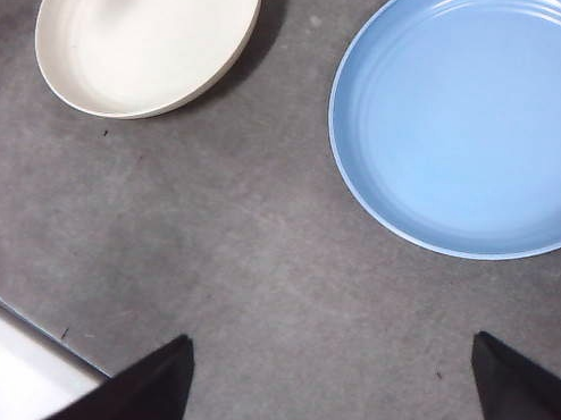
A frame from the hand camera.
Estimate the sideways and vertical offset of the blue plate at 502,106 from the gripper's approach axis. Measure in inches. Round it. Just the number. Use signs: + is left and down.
-4, -1
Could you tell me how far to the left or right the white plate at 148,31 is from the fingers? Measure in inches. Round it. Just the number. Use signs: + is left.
6
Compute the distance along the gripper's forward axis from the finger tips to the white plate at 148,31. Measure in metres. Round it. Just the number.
0.36
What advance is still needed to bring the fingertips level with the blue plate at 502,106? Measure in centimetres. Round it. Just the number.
24
